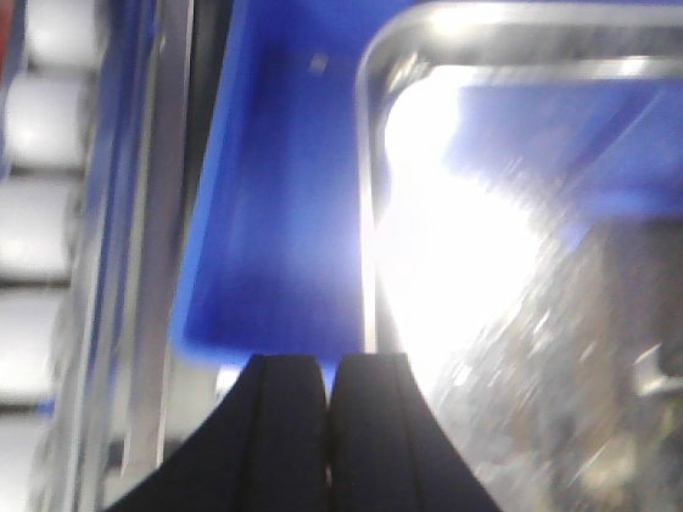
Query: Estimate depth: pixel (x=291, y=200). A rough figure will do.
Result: 30 inches, roughly.
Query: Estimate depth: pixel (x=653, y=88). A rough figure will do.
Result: 11 inches, roughly.
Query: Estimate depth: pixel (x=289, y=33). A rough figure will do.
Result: 30 inches, roughly.
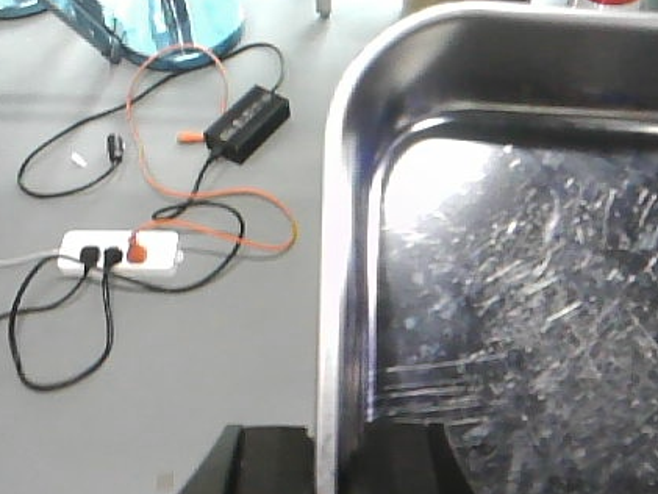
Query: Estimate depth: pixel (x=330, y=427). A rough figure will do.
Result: 4 inches, roughly.
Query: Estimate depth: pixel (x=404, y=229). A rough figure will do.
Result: 7 inches, roughly.
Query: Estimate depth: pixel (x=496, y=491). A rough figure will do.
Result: 6 inches, roughly.
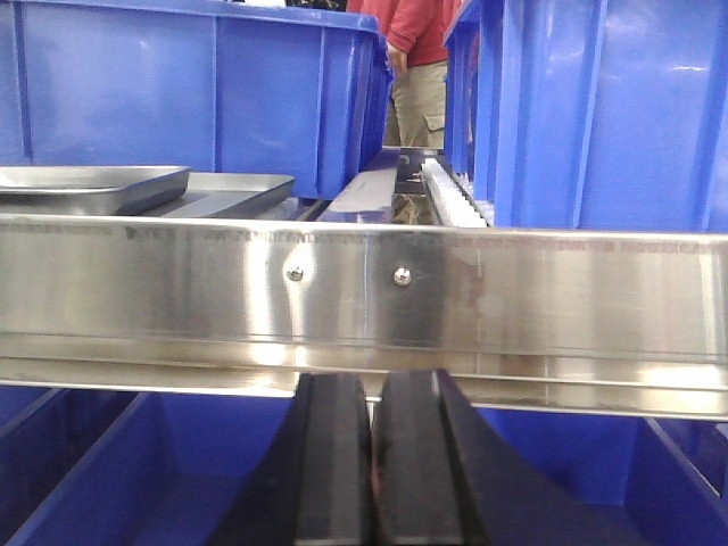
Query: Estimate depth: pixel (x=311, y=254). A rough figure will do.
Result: 11 inches, roughly.
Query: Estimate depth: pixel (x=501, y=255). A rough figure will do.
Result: 11 inches, roughly.
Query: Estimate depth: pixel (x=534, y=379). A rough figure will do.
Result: 11 inches, roughly.
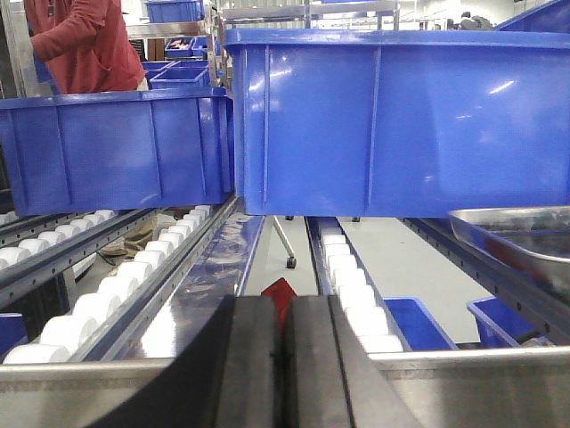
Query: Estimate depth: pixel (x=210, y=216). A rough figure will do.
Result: 26 inches, roughly.
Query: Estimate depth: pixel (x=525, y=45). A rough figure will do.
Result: 15 inches, roughly.
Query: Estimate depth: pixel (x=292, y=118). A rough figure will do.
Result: 17 inches, roughly.
